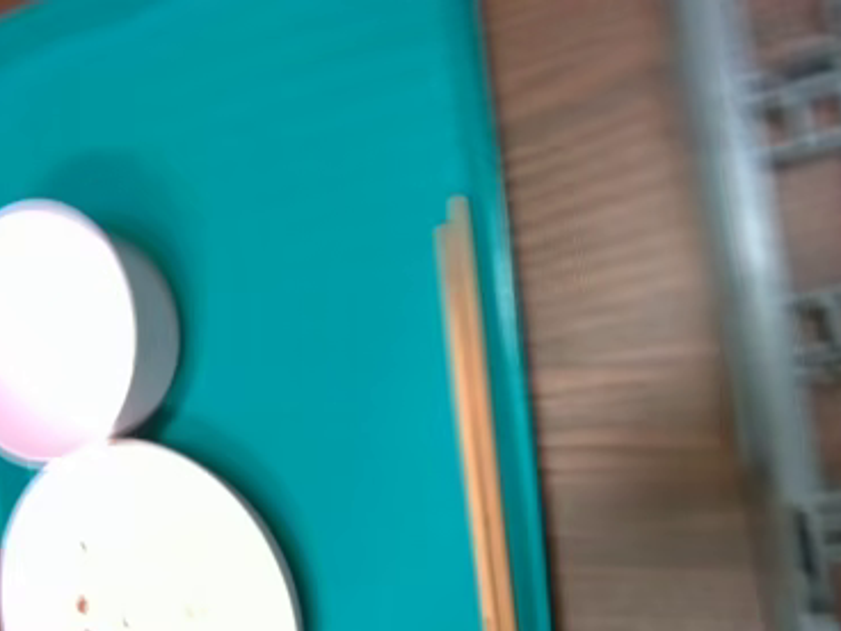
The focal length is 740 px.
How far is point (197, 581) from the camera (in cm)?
36.6
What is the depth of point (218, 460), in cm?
36.6
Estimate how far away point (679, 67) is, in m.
0.280
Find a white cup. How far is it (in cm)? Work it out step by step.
Pixel: (58, 300)
Edges: (17, 205), (96, 441)
Apparent size = sqrt((96 - 17)^2 + (441 - 205)^2) = 249 px
Physical size: about 11.5 cm
Depth = focal length * physical size / apparent size = 740 * 11.5 / 249 = 34.2 cm
